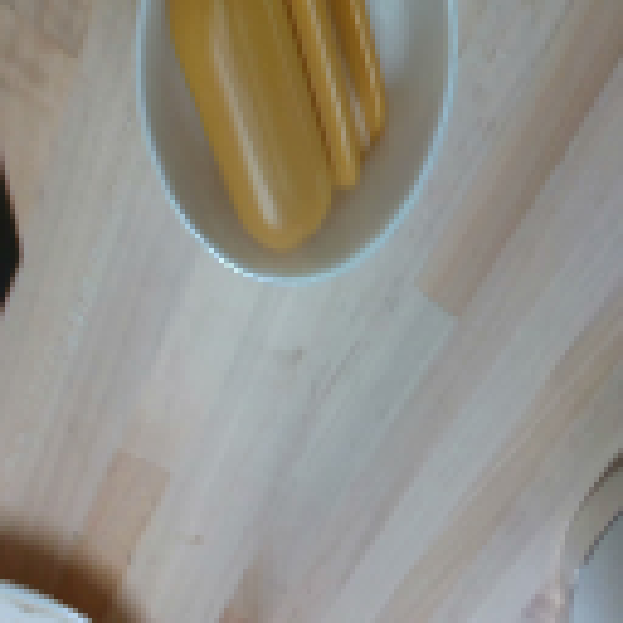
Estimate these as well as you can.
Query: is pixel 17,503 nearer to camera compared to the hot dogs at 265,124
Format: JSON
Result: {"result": false}
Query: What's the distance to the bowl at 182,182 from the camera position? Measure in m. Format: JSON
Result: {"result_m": 0.225}
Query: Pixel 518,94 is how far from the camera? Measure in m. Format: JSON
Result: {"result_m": 0.262}
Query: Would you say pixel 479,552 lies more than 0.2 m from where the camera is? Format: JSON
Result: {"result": true}
